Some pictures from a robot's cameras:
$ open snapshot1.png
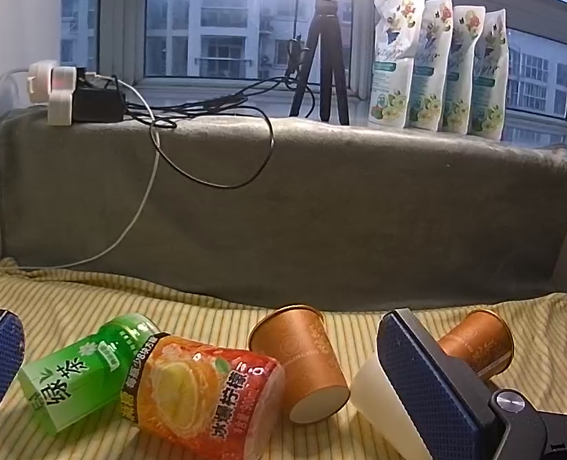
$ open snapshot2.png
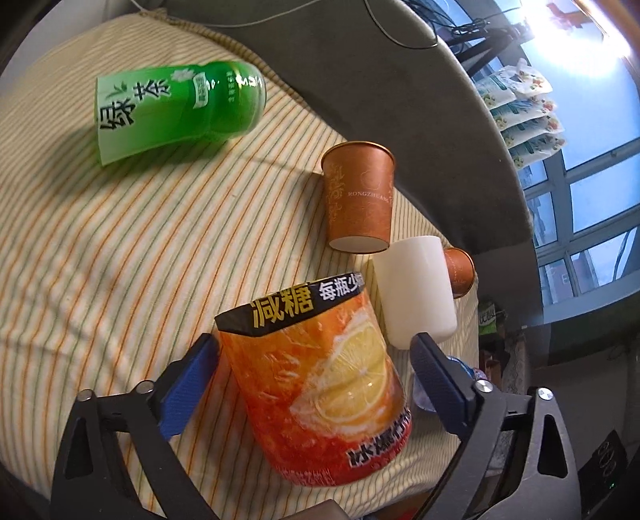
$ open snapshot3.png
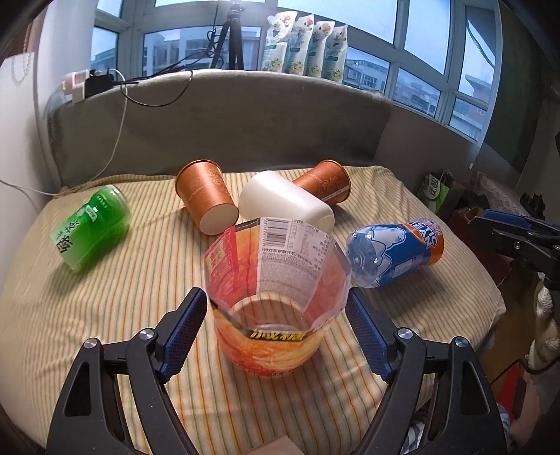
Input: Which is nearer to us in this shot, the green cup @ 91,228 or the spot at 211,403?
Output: That's the spot at 211,403.
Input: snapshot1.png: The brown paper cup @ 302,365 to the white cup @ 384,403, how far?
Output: They're about 7.2 cm apart.
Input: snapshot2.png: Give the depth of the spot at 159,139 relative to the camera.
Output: It's 11.0 cm away.
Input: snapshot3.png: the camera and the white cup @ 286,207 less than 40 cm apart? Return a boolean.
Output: True
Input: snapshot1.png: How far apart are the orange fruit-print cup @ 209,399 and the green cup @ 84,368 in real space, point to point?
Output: About 10.1 cm.
